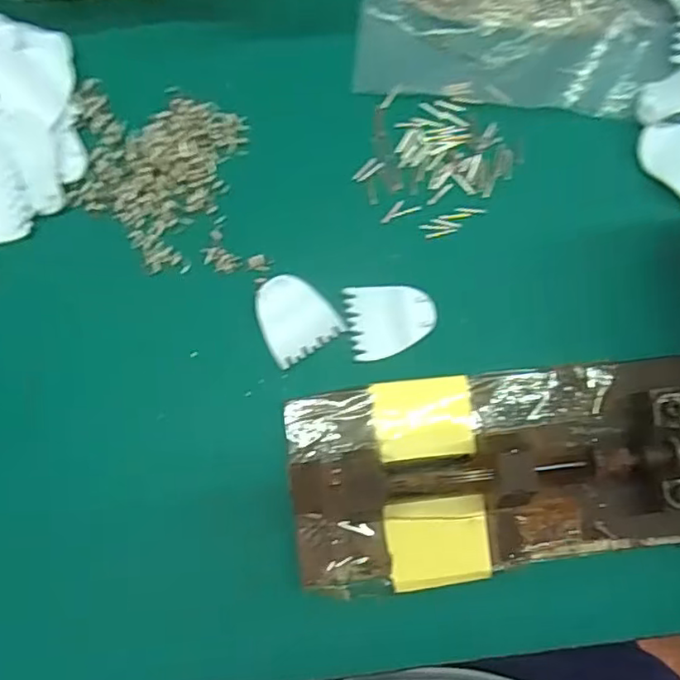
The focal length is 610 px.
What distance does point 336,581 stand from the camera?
30.4 cm

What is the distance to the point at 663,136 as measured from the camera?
13.20 inches

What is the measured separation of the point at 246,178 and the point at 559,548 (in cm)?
25.9

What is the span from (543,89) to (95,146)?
9.57 inches

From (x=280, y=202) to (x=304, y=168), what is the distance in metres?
0.023

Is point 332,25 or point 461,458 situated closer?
point 461,458

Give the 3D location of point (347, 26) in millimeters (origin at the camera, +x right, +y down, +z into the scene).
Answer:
(5, -167, 364)

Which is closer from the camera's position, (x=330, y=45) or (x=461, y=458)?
(x=461, y=458)

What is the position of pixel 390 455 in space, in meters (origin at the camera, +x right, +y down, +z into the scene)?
(0.027, 0.061, 0.312)

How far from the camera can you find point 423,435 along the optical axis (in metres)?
0.311

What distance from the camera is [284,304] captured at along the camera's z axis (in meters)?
0.334

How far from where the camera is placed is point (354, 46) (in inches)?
14.27

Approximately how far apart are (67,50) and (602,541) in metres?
0.386

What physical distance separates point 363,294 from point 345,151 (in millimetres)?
80

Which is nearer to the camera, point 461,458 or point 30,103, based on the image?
point 461,458

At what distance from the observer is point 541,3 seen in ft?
1.167

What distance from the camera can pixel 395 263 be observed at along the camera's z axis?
34.1cm

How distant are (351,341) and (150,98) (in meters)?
0.174

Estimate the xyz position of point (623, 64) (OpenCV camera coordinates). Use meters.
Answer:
(0.152, -0.143, 0.346)

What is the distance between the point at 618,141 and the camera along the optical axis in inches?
13.52

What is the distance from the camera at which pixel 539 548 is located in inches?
11.88
